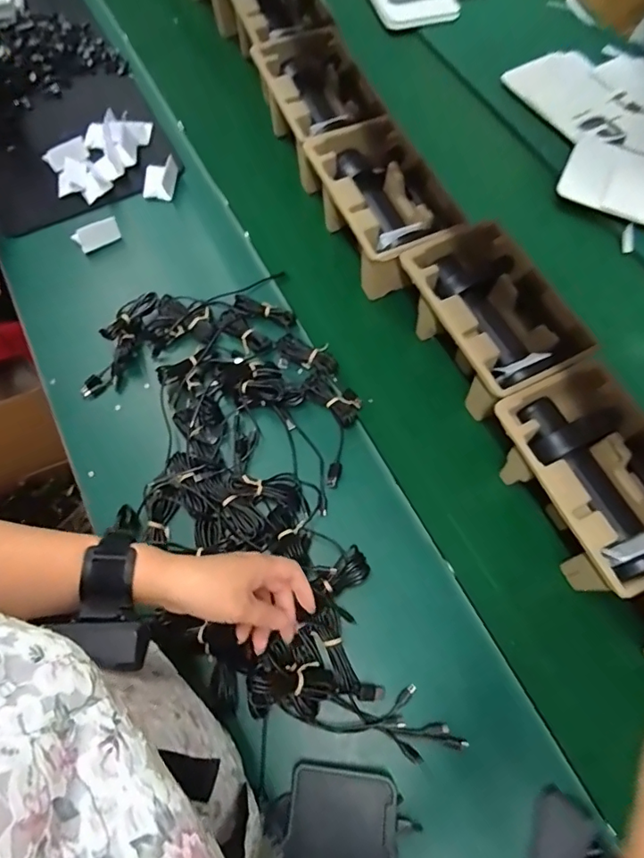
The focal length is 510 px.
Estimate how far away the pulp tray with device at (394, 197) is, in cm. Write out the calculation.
Edges: (316, 136), (404, 287)
Physical size ≈ 25.2 cm
Size in pixels = √((404 − 316)² + (287 − 136)²) = 175 px
Distance from the camera = focal length × physical size ÷ size in pixels = 510 × 25.2 ÷ 175 = 73.4 cm
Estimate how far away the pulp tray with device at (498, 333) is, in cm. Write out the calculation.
Edges: (440, 240), (535, 382)
Physical size ≈ 21.8 cm
Size in pixels = √((535 − 440)² + (382 − 240)²) = 171 px
Distance from the camera = focal length × physical size ÷ size in pixels = 510 × 21.8 ÷ 171 = 65.0 cm
